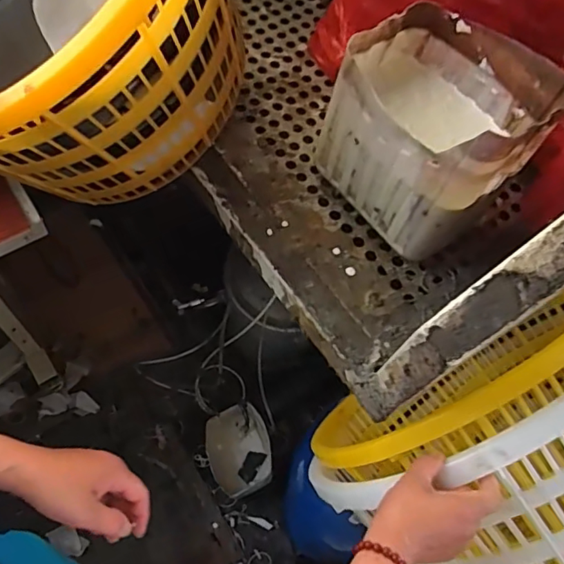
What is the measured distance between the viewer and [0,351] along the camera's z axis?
1223mm

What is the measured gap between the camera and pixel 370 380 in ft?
1.770

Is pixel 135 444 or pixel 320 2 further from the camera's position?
pixel 135 444

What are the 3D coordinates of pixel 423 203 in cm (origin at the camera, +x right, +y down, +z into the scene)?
(13.8, -7.6, 54.8)

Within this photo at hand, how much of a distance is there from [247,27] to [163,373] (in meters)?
0.829

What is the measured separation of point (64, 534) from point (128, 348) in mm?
476

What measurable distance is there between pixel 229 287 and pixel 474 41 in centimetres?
69.2

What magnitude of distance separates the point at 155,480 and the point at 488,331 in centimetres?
100.2

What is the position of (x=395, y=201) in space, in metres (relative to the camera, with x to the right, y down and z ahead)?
(0.116, -0.081, 0.570)

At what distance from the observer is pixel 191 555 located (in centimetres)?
114.2

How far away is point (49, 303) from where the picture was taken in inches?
53.94

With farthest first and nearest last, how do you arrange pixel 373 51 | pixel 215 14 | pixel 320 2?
pixel 320 2 > pixel 373 51 > pixel 215 14

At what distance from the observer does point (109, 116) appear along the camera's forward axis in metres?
0.482

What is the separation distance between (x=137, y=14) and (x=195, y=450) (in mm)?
1049

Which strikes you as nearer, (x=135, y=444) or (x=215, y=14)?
(x=215, y=14)

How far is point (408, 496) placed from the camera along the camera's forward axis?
482 millimetres

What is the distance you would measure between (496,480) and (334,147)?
0.381 metres

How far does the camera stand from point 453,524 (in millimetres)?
454

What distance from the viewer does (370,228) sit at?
660mm

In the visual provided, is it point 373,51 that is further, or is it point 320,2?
point 320,2

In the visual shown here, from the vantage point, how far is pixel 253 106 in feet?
2.392

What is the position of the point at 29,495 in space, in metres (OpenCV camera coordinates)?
(-0.196, 0.166, 0.370)

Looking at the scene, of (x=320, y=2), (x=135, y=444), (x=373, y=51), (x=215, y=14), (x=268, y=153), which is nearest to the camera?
(x=215, y=14)
